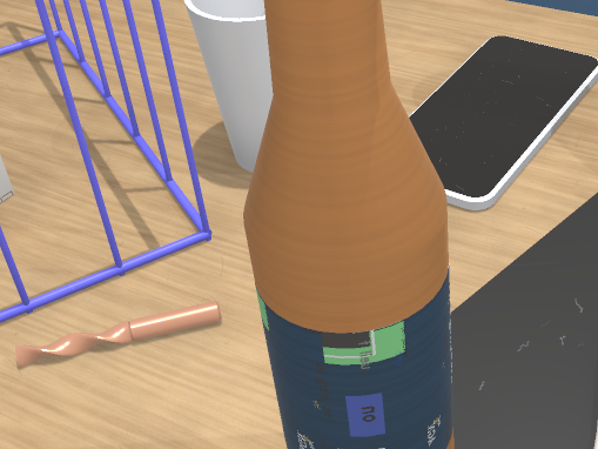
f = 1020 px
**Under 30 centimeters from the camera, the phone at (498, 114)? Return JSON.**
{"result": false}

**How far away from the viewer does the bottle at (348, 235) sit? [cm] Return JSON.**
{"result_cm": 27.1}

**At what distance from the camera does the point at (370, 337) appear? [cm] Return JSON.**
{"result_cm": 29.1}

**How far would I have to move to get from the bottle at (348, 235) to the phone at (498, 114) in a straight line? [cm] Return JSON.**
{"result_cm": 30.4}

**Compute the depth of the point at (452, 236) in camera coordinates. [cm] Return JSON.**
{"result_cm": 49.2}

**How far is the point at (373, 411) from where the picture was taken? [cm] Return JSON.**
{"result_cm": 31.2}

**Compute the depth difference, the point at (89, 88) minus the point at (408, 247). [cm] Return JSON.**
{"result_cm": 36.1}

